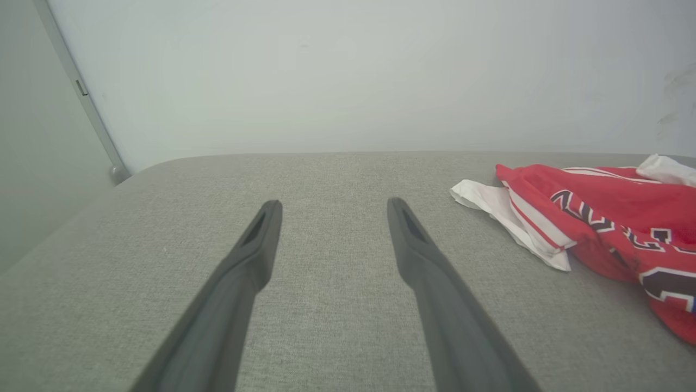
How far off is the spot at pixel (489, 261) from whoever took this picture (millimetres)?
241 mm
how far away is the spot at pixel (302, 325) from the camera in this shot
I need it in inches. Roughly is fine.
8 in
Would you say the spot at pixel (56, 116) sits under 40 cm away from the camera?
No
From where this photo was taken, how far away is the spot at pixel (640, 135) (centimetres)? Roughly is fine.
62 cm
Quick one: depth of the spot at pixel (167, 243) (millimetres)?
274 mm
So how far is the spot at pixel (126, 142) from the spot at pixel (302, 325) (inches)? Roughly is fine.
30 in
